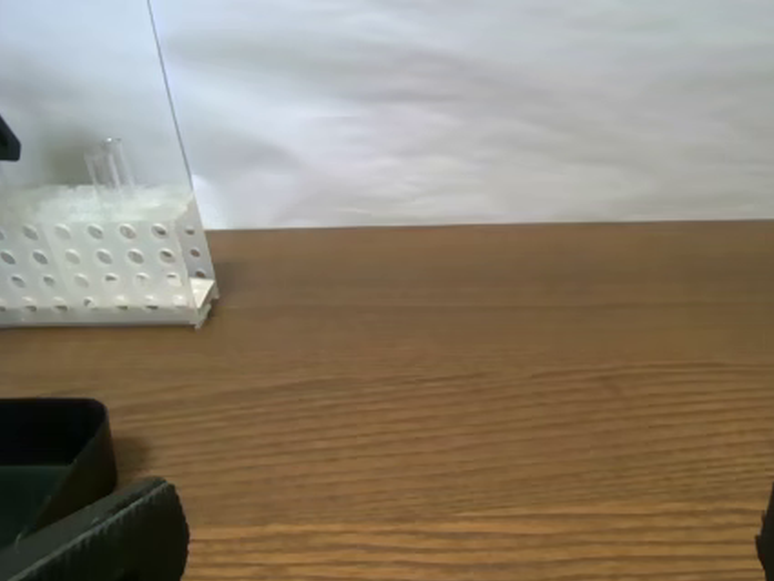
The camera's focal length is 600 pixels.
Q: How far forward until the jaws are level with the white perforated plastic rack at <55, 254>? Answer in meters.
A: 0.321 meters forward.
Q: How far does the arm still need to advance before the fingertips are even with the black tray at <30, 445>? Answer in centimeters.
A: Estimated 18.4 centimeters.
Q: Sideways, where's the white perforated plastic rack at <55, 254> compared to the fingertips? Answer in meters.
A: 0.303 meters left, more or less.
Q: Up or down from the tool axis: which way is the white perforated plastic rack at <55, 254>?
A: You'd move down.
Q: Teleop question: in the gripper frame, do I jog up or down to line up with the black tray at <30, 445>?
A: The gripper should go down.
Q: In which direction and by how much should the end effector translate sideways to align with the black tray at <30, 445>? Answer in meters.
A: Roughly 0.250 meters left.
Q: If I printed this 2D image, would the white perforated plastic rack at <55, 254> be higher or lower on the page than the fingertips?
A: In the 2D image, the white perforated plastic rack at <55, 254> appears higher than the fingertips.
